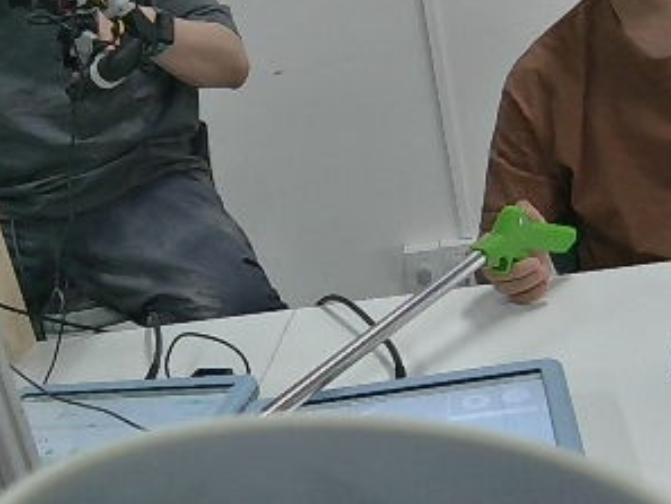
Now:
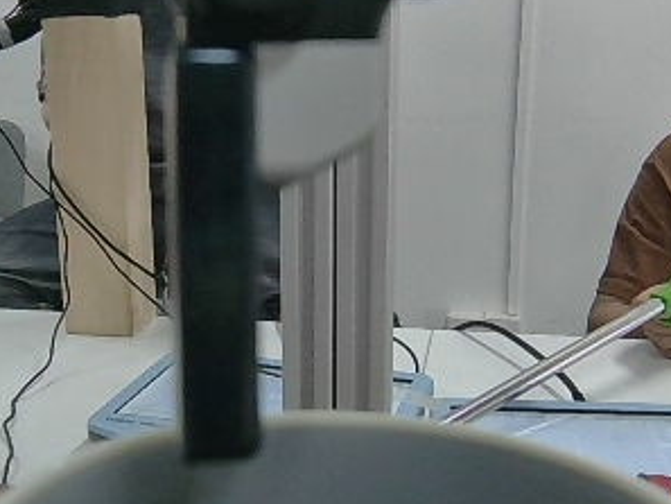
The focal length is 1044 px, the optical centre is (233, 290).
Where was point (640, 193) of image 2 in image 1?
[501, 122]
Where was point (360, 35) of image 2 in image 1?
moved
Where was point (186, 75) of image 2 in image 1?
moved
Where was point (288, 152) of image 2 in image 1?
out of view
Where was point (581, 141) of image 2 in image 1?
[500, 50]
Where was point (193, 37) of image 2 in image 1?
moved
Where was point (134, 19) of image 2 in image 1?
out of view
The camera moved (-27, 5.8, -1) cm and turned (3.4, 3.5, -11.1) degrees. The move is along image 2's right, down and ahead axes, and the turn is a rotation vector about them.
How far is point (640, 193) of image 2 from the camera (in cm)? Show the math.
Match in image 1: (501, 122)
Lens distortion: small
With the camera's turn undone = (501, 122) rotated by (-3.4, -3.5, 11.1) degrees = (454, 234)
Parallax in x = 454 - 640 = -186 px
Pixels from centre = 454 - 233 = 221 px
Depth = (focal length * move right - pixels from centre * move ahead) / parallax = (1044 * (-27) - 221 * (-1)) / (-186) = (-28188 - (-221)) / (-186) = -27967 / (-186) = 150.4 cm
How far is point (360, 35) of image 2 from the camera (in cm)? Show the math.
Match in image 1: it moved, so can't triangulate
Estimated depth: about 12.6 cm
